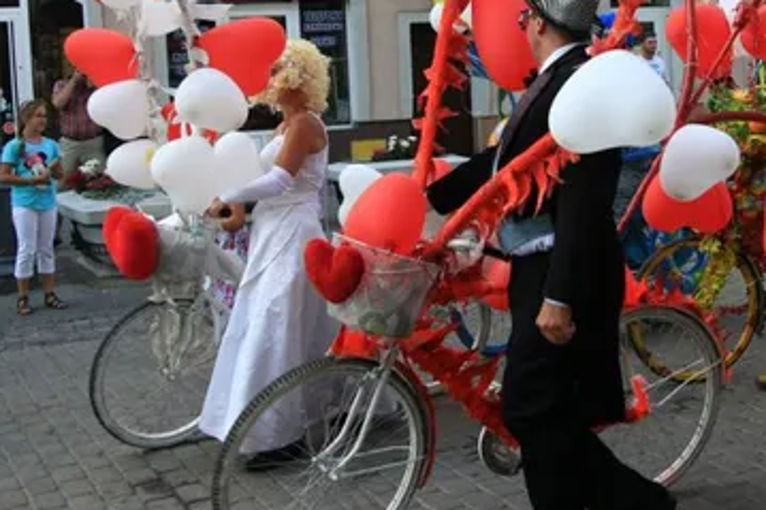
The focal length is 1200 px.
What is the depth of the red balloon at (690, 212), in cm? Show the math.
Endpoints: (642, 200), (732, 213)
True span ≈ 33.9 cm
Span in pixels = sqrt((732 - 642)^2 + (213 - 200)^2) = 91 px
Distance from the camera = focal length * true span / span in pixels = 1200 * 33.9 / 91 = 447.0 cm
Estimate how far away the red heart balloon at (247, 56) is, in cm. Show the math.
Endpoints: (198, 42), (286, 42)
True span ≈ 32.5 cm
Span in pixels = 286 - 198 = 88 px
Distance from the camera = focal length * true span / span in pixels = 1200 * 32.5 / 88 = 443.2 cm
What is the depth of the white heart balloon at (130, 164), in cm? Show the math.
Endpoints: (105, 165), (150, 165)
True span ≈ 17.8 cm
Span in pixels = 150 - 105 = 45 px
Distance from the camera = focal length * true span / span in pixels = 1200 * 17.8 / 45 = 474.7 cm
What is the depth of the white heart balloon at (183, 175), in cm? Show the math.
Endpoints: (184, 137), (184, 214)
True span ≈ 27.8 cm
Span in pixels = 214 - 137 = 77 px
Distance from the camera = focal length * true span / span in pixels = 1200 * 27.8 / 77 = 433.2 cm
